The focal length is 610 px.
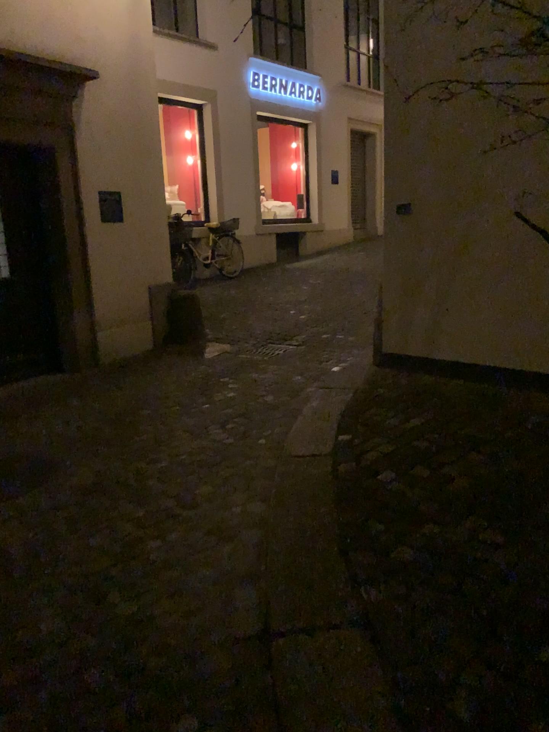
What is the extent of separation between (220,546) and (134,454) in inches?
46.0

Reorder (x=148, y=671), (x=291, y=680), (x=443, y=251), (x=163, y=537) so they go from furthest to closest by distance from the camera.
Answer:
1. (x=443, y=251)
2. (x=163, y=537)
3. (x=148, y=671)
4. (x=291, y=680)

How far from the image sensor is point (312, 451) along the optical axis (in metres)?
3.18

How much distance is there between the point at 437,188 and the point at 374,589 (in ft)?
9.66

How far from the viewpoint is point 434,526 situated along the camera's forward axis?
2.30 metres

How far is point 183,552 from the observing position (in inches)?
96.6

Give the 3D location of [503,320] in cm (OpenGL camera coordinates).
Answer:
(148, 24, -391)

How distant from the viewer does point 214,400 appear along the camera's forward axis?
435 centimetres

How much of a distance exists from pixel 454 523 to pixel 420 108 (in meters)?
2.90

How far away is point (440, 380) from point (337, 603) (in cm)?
250

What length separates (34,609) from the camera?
2.12 m

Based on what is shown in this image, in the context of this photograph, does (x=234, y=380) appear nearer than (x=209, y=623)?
No

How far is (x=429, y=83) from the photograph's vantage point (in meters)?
3.98

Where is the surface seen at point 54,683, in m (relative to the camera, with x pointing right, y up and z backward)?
(-0.64, -0.96, -1.78)

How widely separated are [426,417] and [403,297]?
1235mm

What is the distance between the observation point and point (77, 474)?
325 cm

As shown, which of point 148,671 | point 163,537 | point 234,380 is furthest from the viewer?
point 234,380

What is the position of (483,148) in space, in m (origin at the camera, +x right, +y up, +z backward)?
(1.32, 1.32, -3.81)

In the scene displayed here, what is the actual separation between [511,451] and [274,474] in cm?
115

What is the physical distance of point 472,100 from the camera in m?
3.81

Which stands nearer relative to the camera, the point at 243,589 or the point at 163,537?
the point at 243,589

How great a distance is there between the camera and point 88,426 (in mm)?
4012
